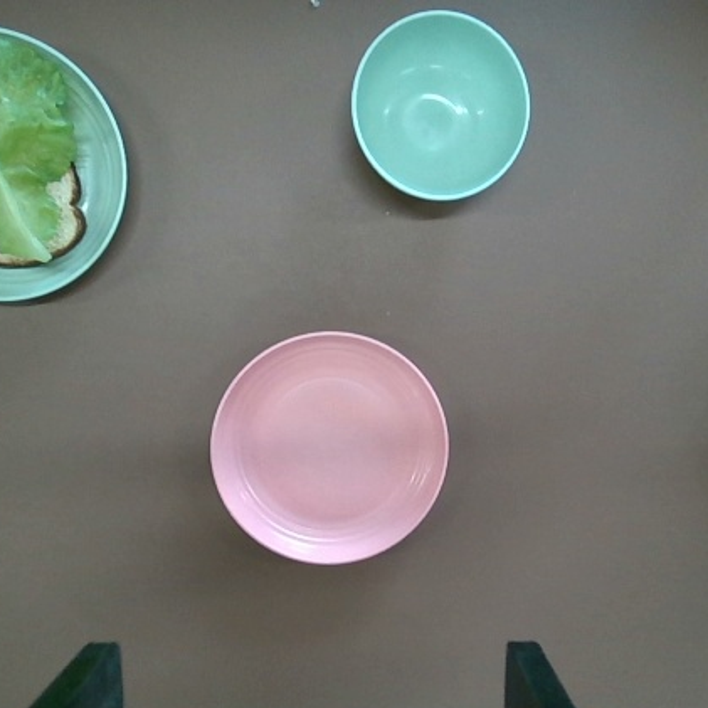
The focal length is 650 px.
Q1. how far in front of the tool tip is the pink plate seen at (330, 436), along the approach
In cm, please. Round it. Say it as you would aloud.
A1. Forty centimetres.

